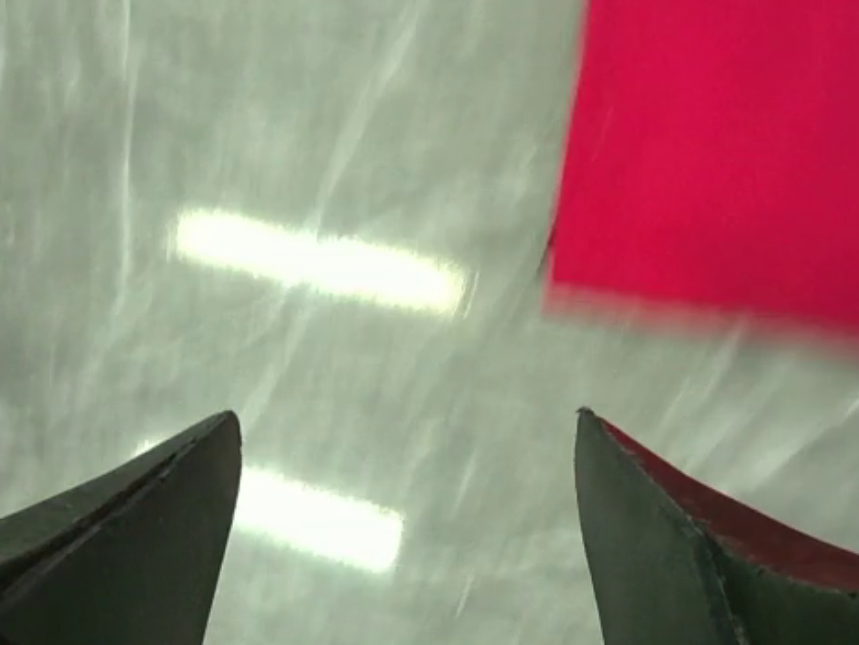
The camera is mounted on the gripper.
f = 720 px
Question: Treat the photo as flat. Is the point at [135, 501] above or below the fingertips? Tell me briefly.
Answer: The point at [135, 501] appears below the fingertips in the photo.

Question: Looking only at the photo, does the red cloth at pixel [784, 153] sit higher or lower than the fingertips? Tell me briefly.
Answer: In the photo, the red cloth at pixel [784, 153] appears higher than the fingertips.

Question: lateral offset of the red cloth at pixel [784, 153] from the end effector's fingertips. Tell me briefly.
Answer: About 16.1 cm to the right, I think.

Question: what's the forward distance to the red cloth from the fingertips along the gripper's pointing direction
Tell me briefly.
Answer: Roughly 18.7 cm ahead of the tips.

